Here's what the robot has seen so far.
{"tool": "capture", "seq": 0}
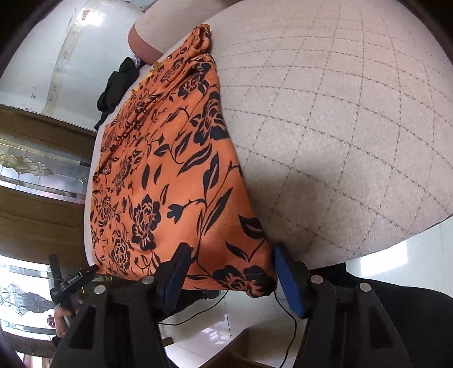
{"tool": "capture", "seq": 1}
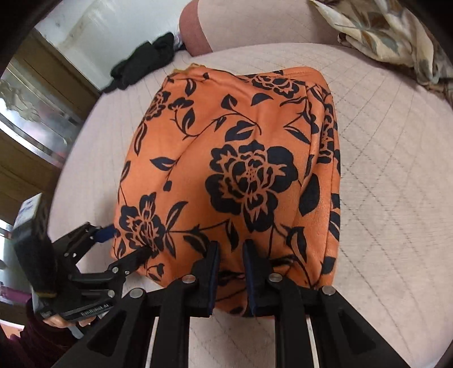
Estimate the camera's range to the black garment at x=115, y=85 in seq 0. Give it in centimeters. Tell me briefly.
49.4 cm, roughly.
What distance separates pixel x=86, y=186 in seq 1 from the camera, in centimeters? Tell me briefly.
Looks like 31.0 cm.
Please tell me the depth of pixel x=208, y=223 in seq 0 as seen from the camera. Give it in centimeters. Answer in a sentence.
Pixel x=208, y=223 in seq 0 sits about 13.2 cm away.
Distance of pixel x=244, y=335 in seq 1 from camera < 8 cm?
no
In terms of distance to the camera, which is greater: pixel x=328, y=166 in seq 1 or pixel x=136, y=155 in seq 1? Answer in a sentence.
The more distant is pixel x=136, y=155 in seq 1.
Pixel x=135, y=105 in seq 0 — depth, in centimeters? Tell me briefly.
Roughly 32.9 cm from the viewpoint.
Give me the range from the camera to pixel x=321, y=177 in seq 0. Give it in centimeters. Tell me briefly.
Approximately 10.3 cm.
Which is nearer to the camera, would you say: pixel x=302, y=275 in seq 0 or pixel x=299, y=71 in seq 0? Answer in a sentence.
It's pixel x=302, y=275 in seq 0.
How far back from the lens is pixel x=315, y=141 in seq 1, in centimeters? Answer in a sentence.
Its depth is about 11.4 cm.
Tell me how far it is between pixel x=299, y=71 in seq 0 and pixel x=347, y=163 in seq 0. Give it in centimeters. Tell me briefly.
About 9.8 cm apart.
